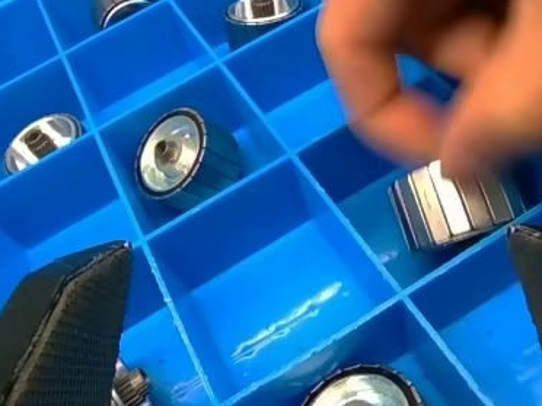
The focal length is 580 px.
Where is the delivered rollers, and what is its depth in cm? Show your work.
Position in the image: (179, 153)
Opposite edges: (139, 184), (228, 131)
Apparent size = √((228 − 139)² + (184 − 131)²) = 104 px
Physical size ≈ 3.8 cm
Distance = focal length × physical size ÷ apparent size = 580 × 3.8 ÷ 104 = 21.2 cm
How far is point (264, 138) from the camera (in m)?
0.204
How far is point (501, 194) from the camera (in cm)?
15.6
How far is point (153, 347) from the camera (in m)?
0.193
